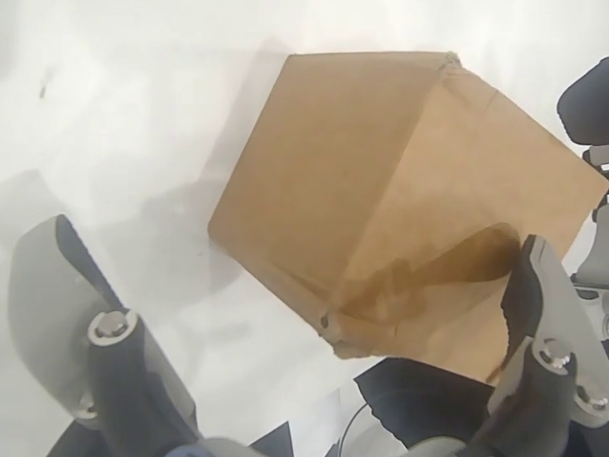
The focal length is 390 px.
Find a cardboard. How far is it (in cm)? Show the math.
Pixel: (387, 189)
Opposite edges: (323, 337), (475, 75)
Size in pixels = √((475 - 323)² + (337 - 75)²) = 303 px
Actual size ≈ 7.9 cm
Depth = focal length × actual size / size in pixels = 390 × 7.9 / 303 = 10.2 cm
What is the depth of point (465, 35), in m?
0.212
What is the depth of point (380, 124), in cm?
10.4
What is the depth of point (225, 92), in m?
0.144
